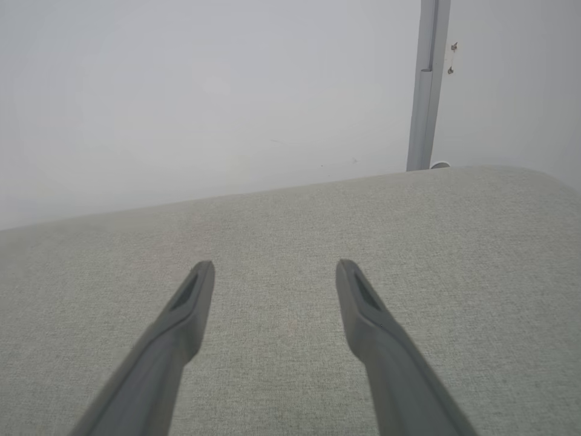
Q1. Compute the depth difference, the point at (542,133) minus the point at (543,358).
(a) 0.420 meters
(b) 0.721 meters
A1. (a)

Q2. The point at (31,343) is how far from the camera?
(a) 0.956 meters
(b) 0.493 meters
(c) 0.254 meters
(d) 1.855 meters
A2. (c)

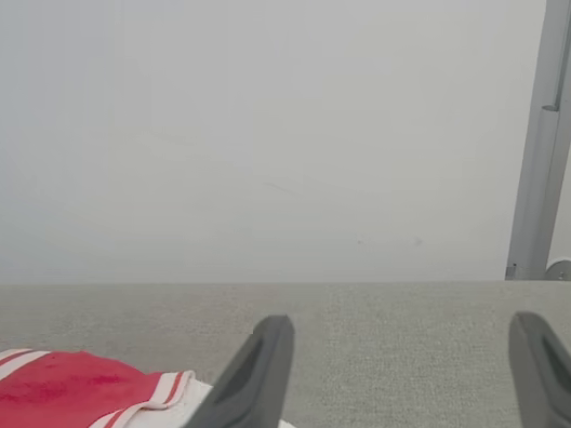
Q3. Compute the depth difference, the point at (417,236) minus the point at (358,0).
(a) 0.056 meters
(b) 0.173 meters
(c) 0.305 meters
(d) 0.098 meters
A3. (d)

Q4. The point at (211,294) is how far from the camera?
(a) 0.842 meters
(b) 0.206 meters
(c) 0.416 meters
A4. (c)

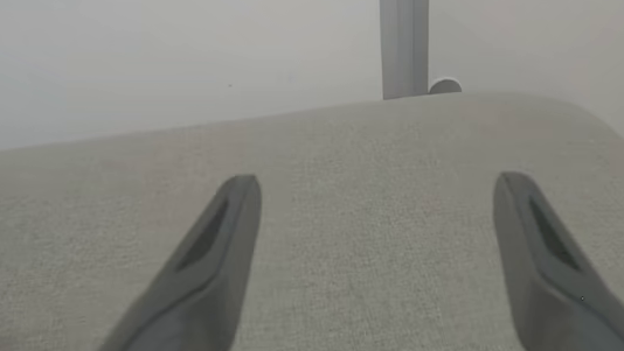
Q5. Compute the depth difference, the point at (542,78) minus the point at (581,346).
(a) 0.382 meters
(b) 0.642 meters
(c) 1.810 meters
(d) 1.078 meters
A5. (b)

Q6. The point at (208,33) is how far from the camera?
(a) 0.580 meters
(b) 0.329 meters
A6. (a)

